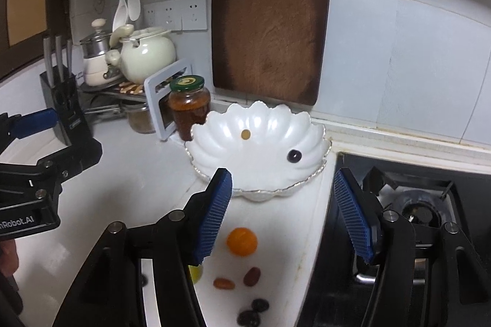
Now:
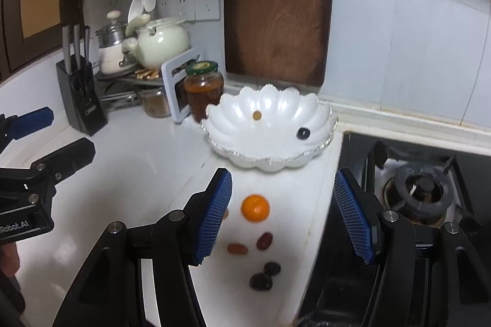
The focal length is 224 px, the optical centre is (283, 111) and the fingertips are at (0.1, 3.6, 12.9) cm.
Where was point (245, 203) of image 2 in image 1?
[231, 237]
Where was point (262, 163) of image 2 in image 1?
[248, 194]
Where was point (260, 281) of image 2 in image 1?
[247, 319]
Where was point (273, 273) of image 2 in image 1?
[261, 310]
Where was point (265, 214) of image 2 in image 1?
[253, 248]
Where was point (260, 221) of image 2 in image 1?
[247, 255]
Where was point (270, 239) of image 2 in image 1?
[258, 275]
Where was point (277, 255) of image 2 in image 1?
[266, 291]
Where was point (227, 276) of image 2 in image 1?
[214, 311]
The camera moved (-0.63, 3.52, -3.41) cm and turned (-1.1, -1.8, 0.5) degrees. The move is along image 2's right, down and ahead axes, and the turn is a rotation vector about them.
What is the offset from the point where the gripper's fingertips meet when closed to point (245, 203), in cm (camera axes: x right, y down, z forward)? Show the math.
Match in image 1: (231, 237)
Lens distortion: too large to triangulate
Depth: about 31.7 cm
Right of the camera: about -5.7 cm
Down from the camera: about 14.0 cm
Offset = (right, down, depth) - fingertips = (-5.7, 14.0, 31.7) - (0.1, 3.6, 12.9) = (-5.8, 10.4, 18.8) cm
Between the fingers? no
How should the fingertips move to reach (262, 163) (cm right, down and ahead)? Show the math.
Match in image 1: (248, 194)
Lens distortion: too large to triangulate
Depth: about 36.4 cm
Right of the camera: about -3.4 cm
Down from the camera: about 8.7 cm
Offset = (right, down, depth) - fingertips = (-3.4, 8.7, 36.4) - (0.1, 3.6, 12.9) = (-3.5, 5.1, 23.5) cm
Between the fingers? no
